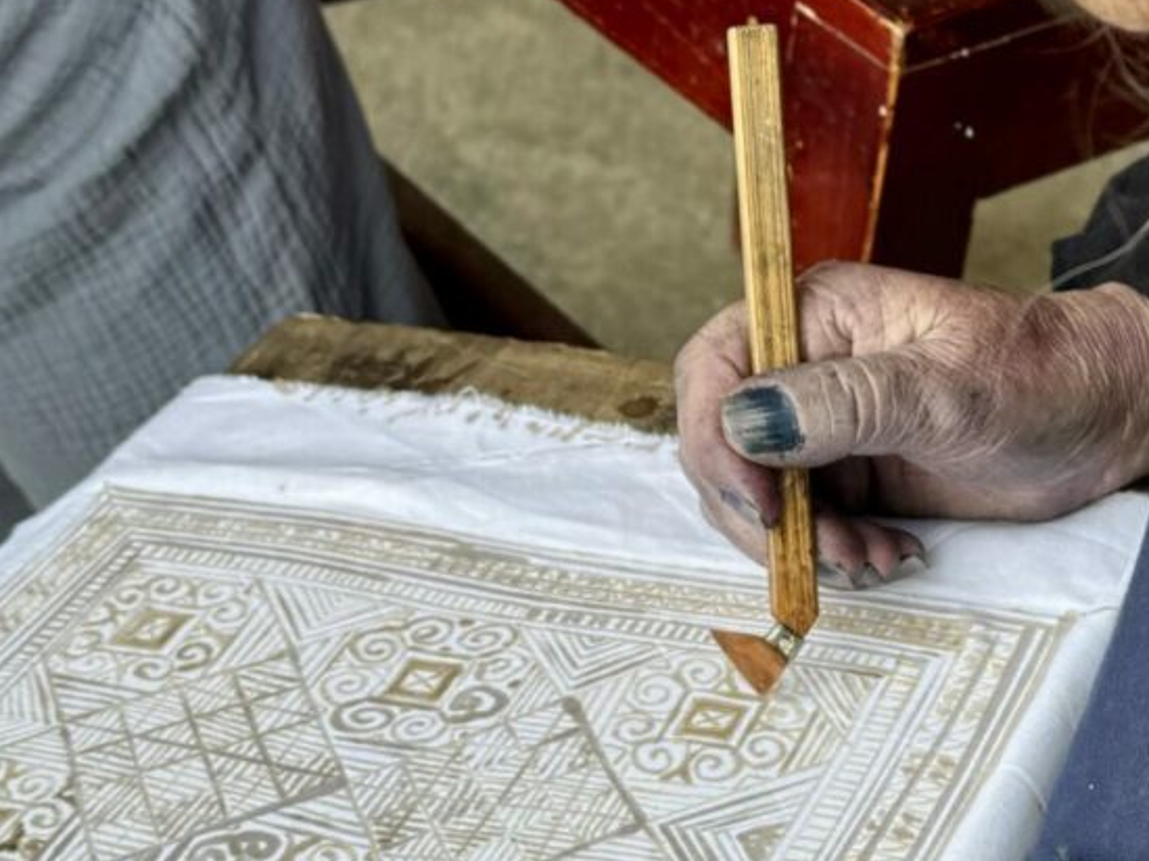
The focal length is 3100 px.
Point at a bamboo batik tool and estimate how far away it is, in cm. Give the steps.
Position in the image: (771, 339)
Endpoints: (757, 26), (778, 680)
Span in the image = sqrt((778 - 757)^2 + (680 - 26)^2) = 654 px
Actual span: about 15.7 cm
Depth = focal length * actual span / span in the image = 3100 * 15.7 / 654 = 74.4 cm
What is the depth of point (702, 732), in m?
0.727
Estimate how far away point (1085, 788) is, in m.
0.689
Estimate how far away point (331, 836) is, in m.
0.710
